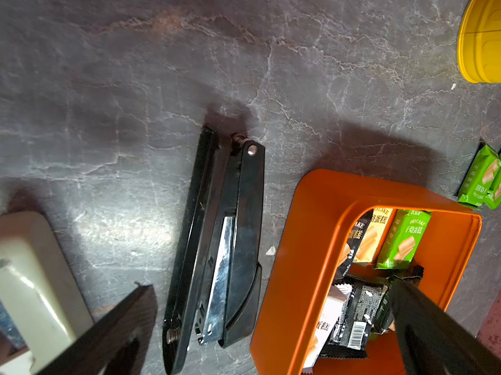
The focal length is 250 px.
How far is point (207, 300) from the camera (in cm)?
16.4
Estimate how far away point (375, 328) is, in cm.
26.3
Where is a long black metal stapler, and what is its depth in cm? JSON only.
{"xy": [216, 277], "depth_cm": 16.1}
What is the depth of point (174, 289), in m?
0.174
